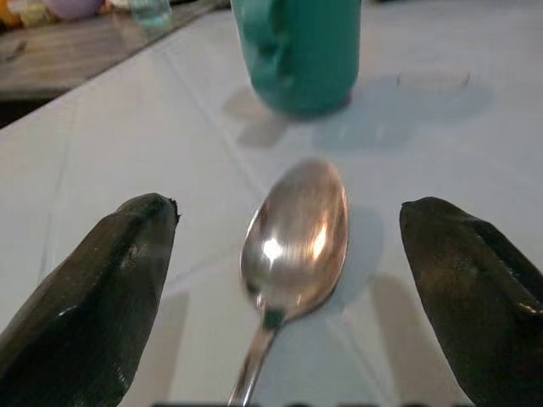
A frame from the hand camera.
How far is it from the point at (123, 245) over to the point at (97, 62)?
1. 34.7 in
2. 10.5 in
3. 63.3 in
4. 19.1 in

4

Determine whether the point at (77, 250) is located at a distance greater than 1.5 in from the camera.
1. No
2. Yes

2

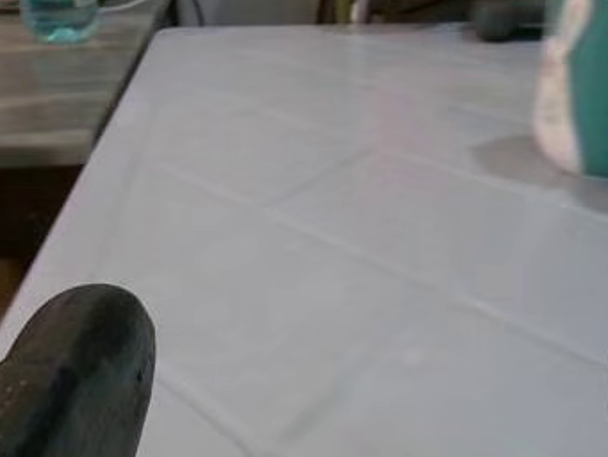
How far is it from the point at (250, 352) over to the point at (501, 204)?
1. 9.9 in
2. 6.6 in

2

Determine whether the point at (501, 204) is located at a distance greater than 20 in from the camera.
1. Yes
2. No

2

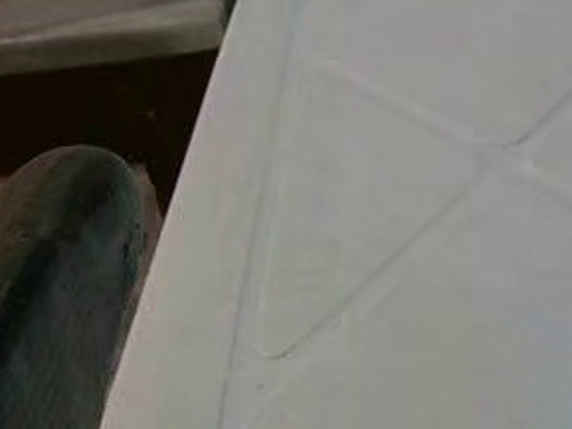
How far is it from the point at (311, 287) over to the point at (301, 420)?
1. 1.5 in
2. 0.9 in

1

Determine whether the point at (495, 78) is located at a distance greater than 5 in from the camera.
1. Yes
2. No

1

